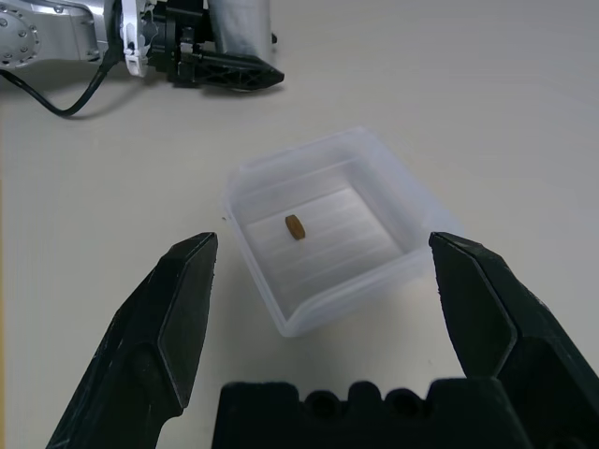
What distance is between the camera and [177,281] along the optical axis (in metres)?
0.093

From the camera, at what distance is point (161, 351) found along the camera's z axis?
7.7cm

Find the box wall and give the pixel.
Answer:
[357, 291]

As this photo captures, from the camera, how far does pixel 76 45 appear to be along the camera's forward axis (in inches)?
9.45

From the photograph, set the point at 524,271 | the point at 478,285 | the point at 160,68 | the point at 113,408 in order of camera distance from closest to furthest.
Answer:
the point at 113,408
the point at 478,285
the point at 524,271
the point at 160,68

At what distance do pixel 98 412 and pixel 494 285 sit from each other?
8.7 cm

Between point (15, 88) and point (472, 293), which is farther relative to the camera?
point (15, 88)

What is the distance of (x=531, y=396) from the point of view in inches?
3.00

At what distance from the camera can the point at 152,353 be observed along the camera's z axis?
0.250 feet

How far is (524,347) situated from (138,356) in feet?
0.258

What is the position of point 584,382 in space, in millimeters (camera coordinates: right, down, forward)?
(53, 29, 66)

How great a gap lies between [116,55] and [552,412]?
0.951 feet

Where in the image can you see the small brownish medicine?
(293,228)

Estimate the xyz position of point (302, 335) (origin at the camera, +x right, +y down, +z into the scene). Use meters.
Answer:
(0.004, 0.052, 0.170)

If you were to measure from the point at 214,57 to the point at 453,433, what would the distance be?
25.9 cm

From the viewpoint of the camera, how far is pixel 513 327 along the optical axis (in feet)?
0.253

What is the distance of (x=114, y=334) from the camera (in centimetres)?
7.7

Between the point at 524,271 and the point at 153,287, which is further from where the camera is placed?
the point at 524,271

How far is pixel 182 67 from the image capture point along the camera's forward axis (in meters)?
0.256
